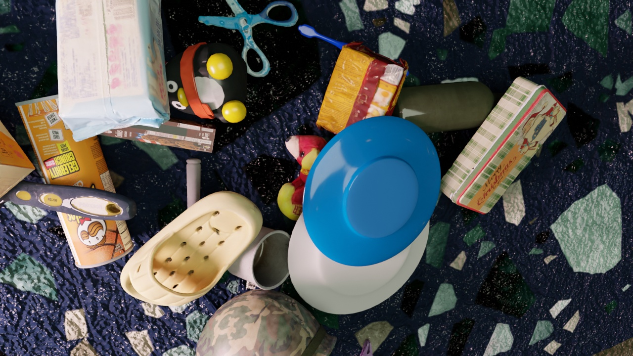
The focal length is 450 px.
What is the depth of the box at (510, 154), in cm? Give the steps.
Edges: (546, 88), (457, 205)
Real span across the view ≈ 22.3 cm
Span in the image = √((546 - 457)² + (205 - 88)²) = 147 px
Distance from the camera = focal length × real span / span in the image = 450 × 22.3 / 147 = 68.3 cm
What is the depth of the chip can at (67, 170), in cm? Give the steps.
Edges: (48, 96), (109, 263)
Real span across the view ≈ 22.7 cm
Span in the image = √((109 - 48)² + (263 - 96)²) = 178 px
Distance from the camera = focal length × real span / span in the image = 450 × 22.7 / 178 = 57.4 cm
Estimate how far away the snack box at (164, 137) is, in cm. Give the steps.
Edges: (100, 134), (212, 151)
Real span across the view ≈ 14.9 cm
Span in the image = √((212 - 100)² + (151 - 134)²) = 113 px
Distance from the camera = focal length × real span / span in the image = 450 × 14.9 / 113 = 59.3 cm
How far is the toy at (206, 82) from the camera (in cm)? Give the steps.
Edges: (166, 82), (247, 82)
Real span across the view ≈ 10.3 cm
Span in the image = 247 - 166 = 81 px
Distance from the camera = focal length × real span / span in the image = 450 × 10.3 / 81 = 57.2 cm
